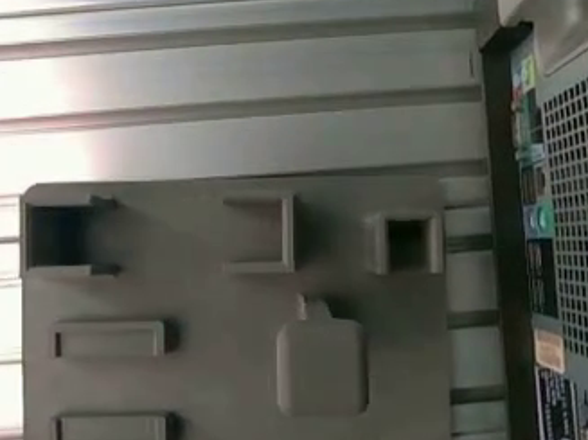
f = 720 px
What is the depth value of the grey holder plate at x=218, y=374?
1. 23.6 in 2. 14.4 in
2

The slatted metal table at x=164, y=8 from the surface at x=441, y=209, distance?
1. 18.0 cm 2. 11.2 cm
1

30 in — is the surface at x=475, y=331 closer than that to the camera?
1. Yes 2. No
1

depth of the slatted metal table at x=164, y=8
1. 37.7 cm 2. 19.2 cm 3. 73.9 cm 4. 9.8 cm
1

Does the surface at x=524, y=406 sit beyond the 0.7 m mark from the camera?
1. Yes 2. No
2

